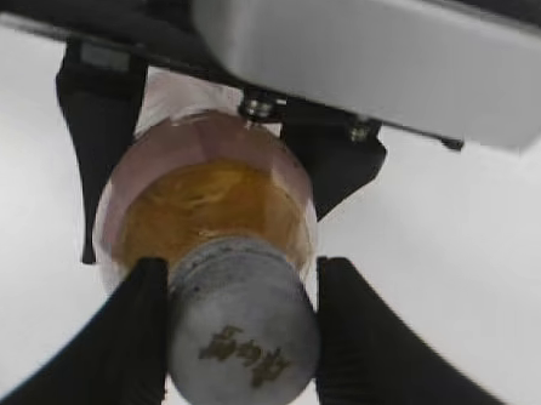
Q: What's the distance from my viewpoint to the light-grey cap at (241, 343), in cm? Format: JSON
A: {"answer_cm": 10.6}
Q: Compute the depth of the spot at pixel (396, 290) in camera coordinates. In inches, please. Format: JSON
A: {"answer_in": 15.2}
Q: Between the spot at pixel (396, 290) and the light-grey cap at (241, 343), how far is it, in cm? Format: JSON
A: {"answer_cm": 29.4}
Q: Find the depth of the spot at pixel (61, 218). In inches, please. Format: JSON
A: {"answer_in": 12.4}
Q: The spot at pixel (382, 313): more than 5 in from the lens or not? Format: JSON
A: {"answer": false}
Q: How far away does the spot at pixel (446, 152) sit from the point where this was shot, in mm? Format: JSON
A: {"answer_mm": 368}
